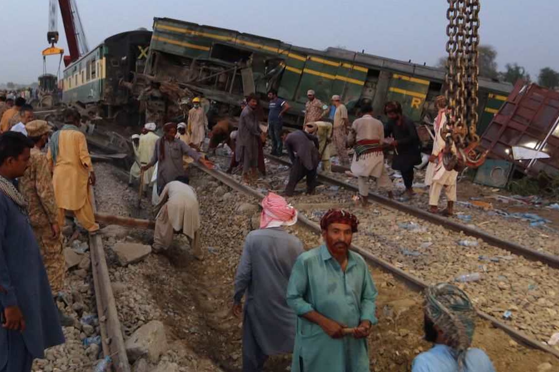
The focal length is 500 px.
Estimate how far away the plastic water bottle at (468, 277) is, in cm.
503.3
